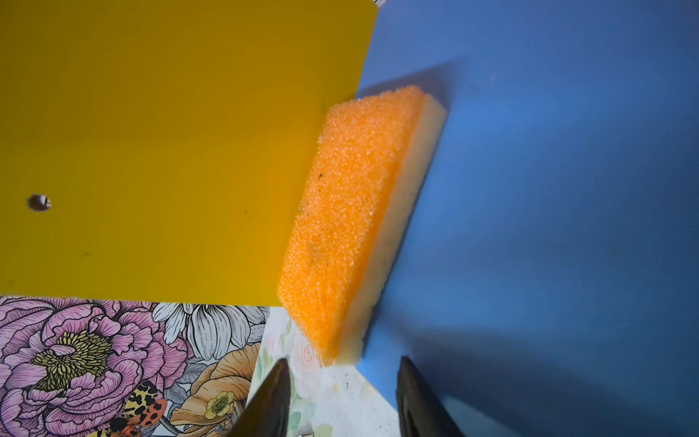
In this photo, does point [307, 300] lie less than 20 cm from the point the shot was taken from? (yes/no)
yes
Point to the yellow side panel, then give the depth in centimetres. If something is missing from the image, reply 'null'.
[170, 151], 11.4 cm
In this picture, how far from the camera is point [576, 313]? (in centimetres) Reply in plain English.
Maybe 6.4 cm.
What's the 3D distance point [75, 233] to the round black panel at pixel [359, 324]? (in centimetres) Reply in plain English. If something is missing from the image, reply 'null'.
null
